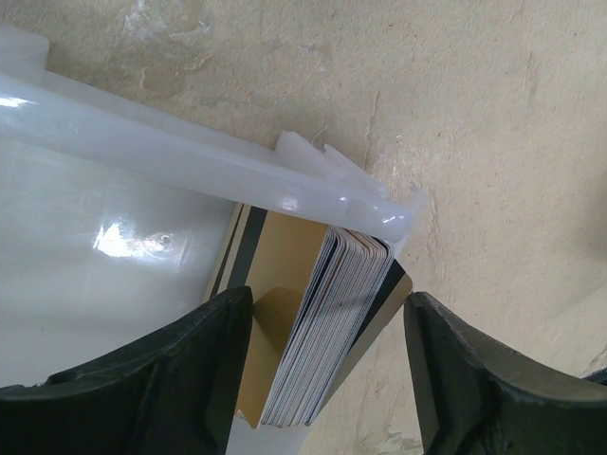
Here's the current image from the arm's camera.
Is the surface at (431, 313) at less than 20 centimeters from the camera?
Yes

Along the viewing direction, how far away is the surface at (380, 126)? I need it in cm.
Approximately 18.3 centimeters.

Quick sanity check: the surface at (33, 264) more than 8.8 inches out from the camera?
No

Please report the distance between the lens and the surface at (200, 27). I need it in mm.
151 millimeters from the camera.

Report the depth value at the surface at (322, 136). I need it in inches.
The camera is 7.0 inches from the surface at (322, 136).

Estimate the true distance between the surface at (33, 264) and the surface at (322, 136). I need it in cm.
My estimate is 12.7 centimeters.

